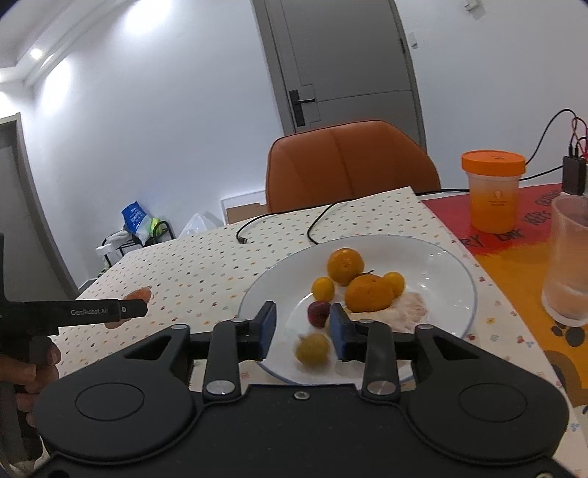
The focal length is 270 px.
more distant of the point at 434,46 / the point at 473,335 ... The point at 434,46.
the point at 474,57-to-point at 364,75 depth gap ... 0.69 m.
estimated depth of the point at 135,207 ... 1.76 m.
the point at 203,76 range from camera ... 1.46 m.
